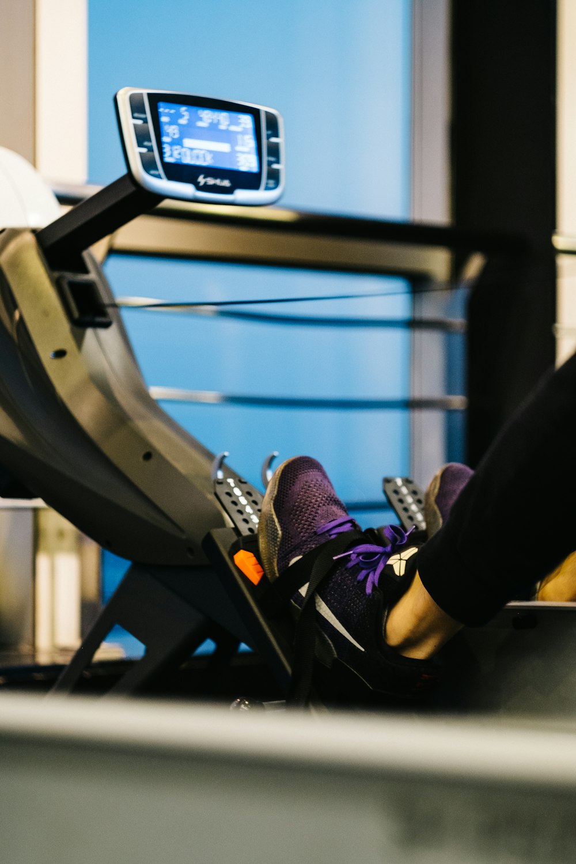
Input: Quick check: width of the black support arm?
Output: approximately 5cm
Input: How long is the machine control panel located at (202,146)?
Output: approximately 19cm
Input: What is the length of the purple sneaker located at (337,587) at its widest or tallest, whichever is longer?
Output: approximately 25cm
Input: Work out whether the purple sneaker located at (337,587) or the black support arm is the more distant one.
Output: the black support arm
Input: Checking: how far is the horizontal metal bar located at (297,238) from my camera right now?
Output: approximately 275cm
